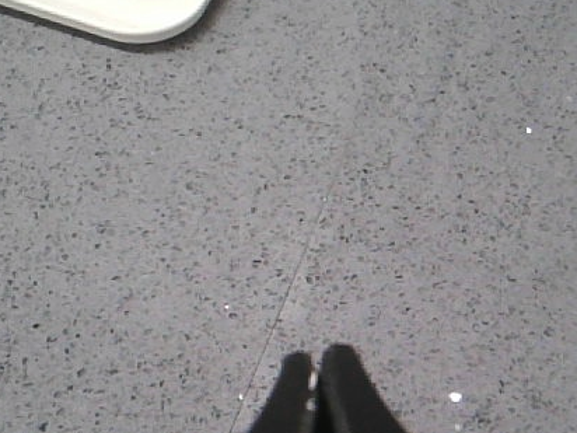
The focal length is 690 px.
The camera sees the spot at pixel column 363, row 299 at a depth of 27.0cm.
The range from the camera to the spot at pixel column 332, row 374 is 10.2cm.
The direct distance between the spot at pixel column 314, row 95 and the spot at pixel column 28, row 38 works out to 13.7cm.
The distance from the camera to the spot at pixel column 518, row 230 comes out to 29.2cm.
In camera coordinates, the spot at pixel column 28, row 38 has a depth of 33.1cm.
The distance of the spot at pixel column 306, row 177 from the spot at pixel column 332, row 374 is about 20.1cm.
